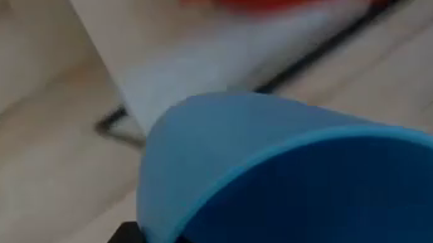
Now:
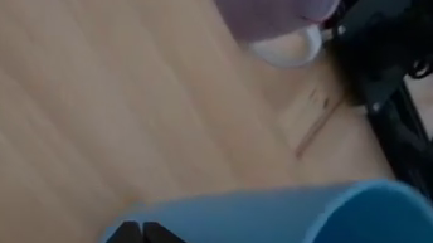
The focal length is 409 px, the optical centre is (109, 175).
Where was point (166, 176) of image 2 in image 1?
out of view
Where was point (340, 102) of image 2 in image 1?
out of view
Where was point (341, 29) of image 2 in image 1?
out of view
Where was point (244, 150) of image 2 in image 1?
out of view
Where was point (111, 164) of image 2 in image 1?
out of view
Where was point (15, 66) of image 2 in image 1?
out of view
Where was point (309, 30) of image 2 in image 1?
out of view
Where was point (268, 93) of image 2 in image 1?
out of view
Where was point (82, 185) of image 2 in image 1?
out of view
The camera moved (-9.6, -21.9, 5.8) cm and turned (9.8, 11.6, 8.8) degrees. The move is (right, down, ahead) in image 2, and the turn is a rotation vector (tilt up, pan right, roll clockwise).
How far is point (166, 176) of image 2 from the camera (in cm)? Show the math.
Match in image 1: out of view, so can't triangulate
Depth ~ 19.3 cm
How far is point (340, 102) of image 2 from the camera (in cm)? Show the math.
Match in image 1: out of view, so can't triangulate
Depth ~ 48.6 cm
